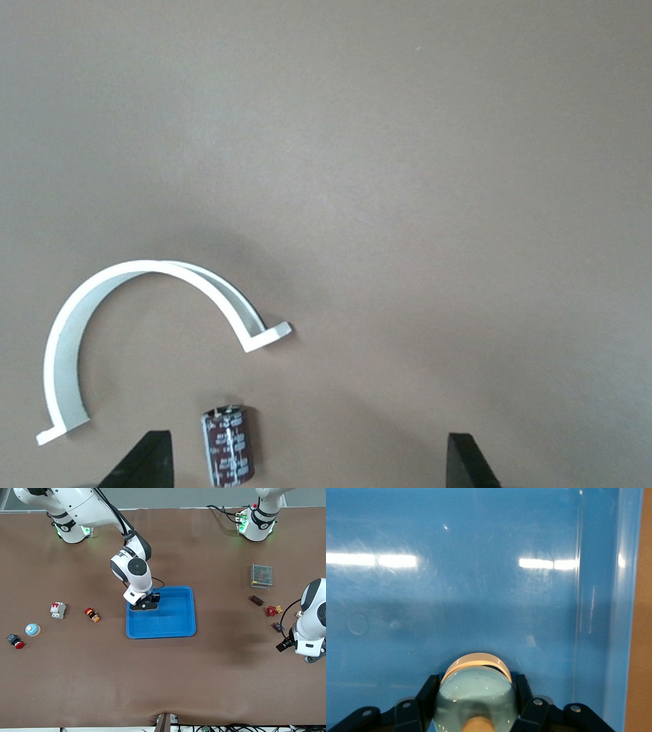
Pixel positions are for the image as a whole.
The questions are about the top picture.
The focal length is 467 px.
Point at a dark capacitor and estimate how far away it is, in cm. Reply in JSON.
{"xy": [229, 445], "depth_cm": 30.1}
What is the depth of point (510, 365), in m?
0.29
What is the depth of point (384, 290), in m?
0.30
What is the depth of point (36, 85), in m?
0.34
